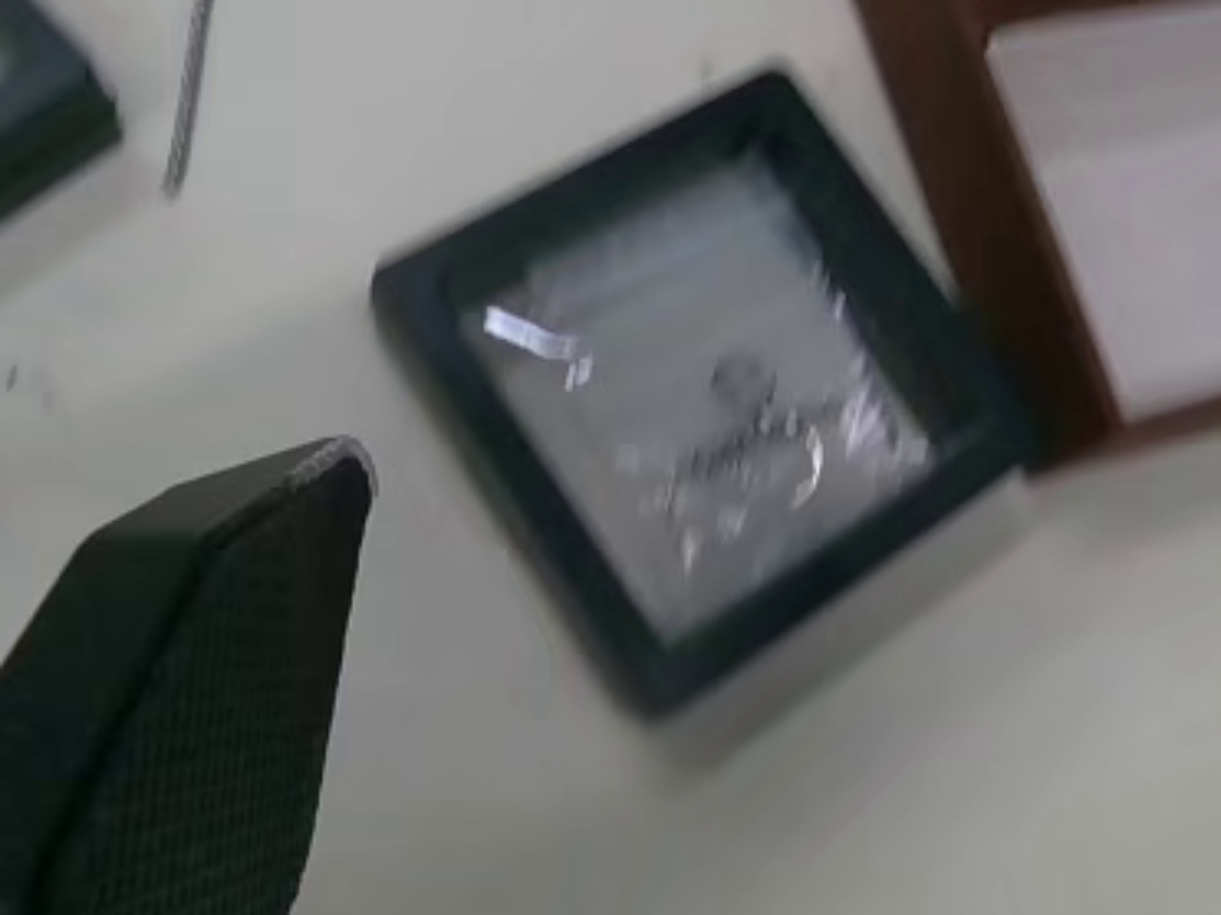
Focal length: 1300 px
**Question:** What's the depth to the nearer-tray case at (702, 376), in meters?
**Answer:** 0.178

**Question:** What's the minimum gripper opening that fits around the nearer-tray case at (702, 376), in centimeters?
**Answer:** 7.0

